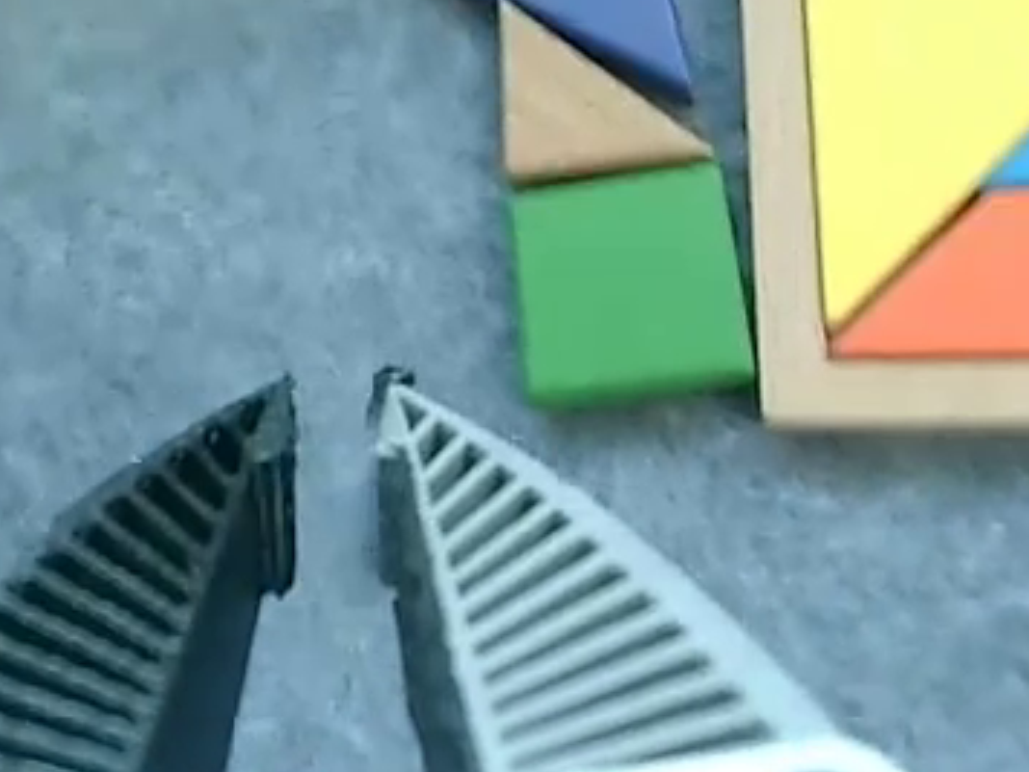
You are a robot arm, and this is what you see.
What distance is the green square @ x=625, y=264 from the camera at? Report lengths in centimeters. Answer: 20.6 centimeters.
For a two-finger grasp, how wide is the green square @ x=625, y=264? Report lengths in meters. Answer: 0.034 meters.
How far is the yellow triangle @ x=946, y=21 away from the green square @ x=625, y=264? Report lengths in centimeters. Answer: 6.2 centimeters.
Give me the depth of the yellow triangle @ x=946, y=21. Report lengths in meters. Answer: 0.202 meters.
